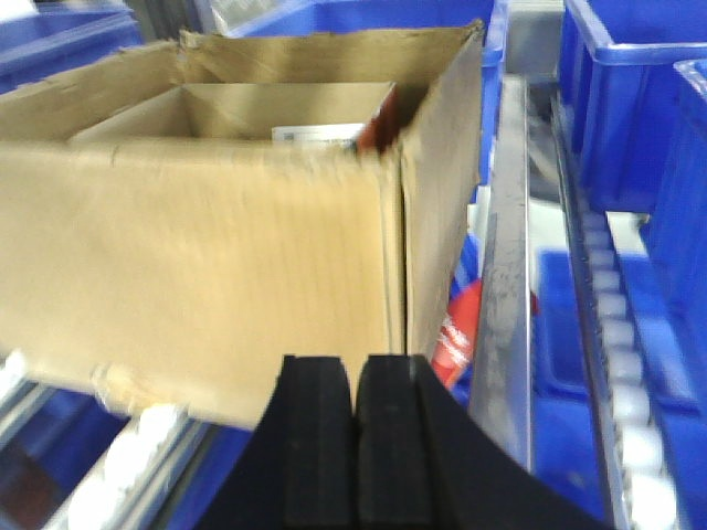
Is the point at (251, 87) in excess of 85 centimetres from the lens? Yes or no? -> no
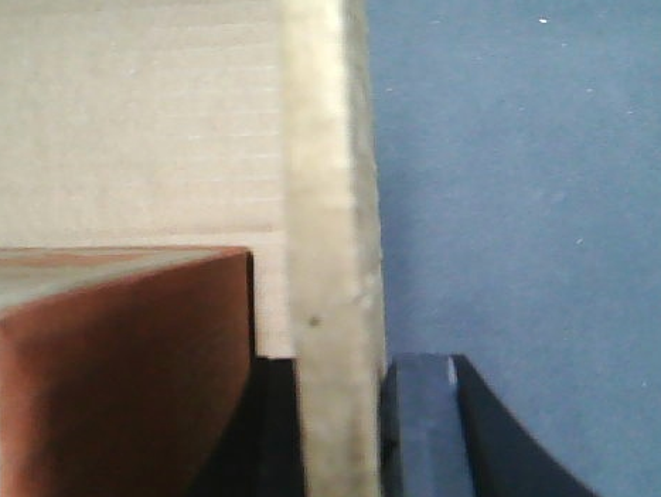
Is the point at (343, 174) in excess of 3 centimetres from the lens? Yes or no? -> yes
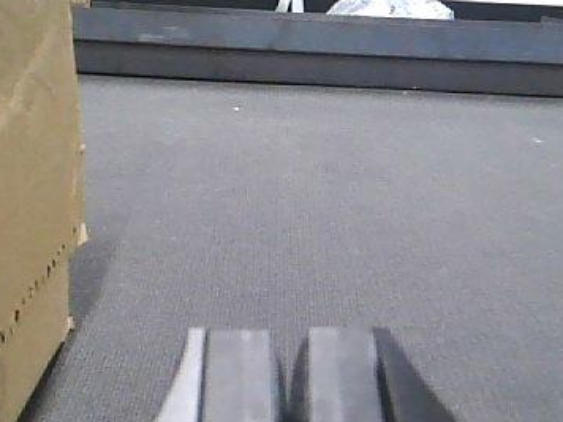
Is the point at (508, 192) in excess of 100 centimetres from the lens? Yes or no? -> no
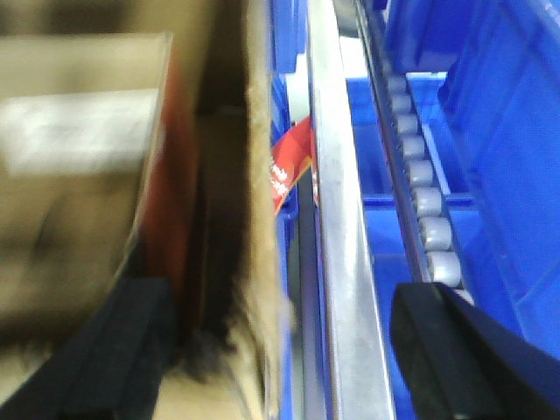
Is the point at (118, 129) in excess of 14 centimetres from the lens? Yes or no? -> yes
